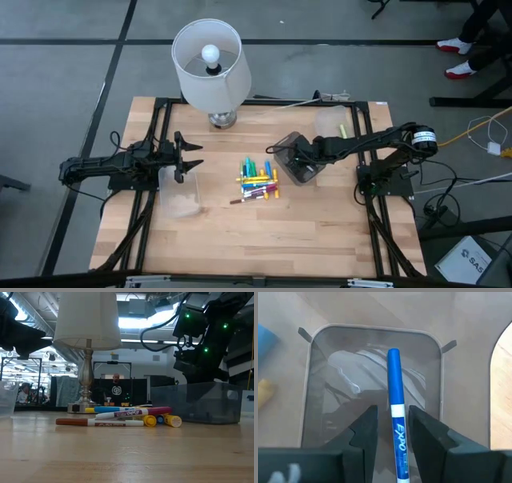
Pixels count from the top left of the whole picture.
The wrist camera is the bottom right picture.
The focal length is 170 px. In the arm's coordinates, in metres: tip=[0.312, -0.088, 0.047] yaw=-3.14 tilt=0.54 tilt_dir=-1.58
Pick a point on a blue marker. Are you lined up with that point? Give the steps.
Blue marker: at (395, 402)
Going straight down, the gripper lands at: (394, 417)
Gap right in the picture ≈ 0.000 m
Gap up in the picture ≈ 0.008 m
Picture right, in the arm's axes = (cos(yaw), sin(yaw)) = (cos(-3.14), sin(-3.14)) = (-1.000, -0.002)
Picture up, in the arm's axes = (-sin(yaw), cos(yaw)) = (0.002, -1.000)
Move = gap right · picture right + gap up · picture up = 0.000 · (-1.000, -0.002) + 0.008 · (0.002, -1.000) = (0.000, -0.008) m
Goal = tip + move = (0.312, -0.088) + (0.000, -0.008) = (0.312, -0.096) m
Distance to move = √(0.000² + (-0.008)²) = 0.008 m
Lined up (within 0.02 m)? 0.008 < 0.02, so yes
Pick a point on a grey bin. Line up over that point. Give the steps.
Grey bin: at (310, 398)
Going straight down, the gripper lands at: (394, 417)
Gap right in the picture ≈ -0.070 m
Gap up in the picture ≈ 0.016 m
Picture right, in the arm's axes = (cos(yaw), sin(yaw)) = (cos(-3.14), sin(-3.14)) = (-1.000, -0.002)
Picture up, in the arm's axes = (-sin(yaw), cos(yaw)) = (0.002, -1.000)
Move = gap right · picture right + gap up · picture up = -0.070 · (-1.000, -0.002) + 0.016 · (0.002, -1.000) = (0.070, -0.016) m
Goal = tip + move = (0.312, -0.088) + (0.070, -0.016) = (0.382, -0.104) m
Distance to move = √(0.070² + (-0.016)²) = 0.072 m
Lined up before moving (within 0.02 m)? 0.072 ≥ 0.02, so no
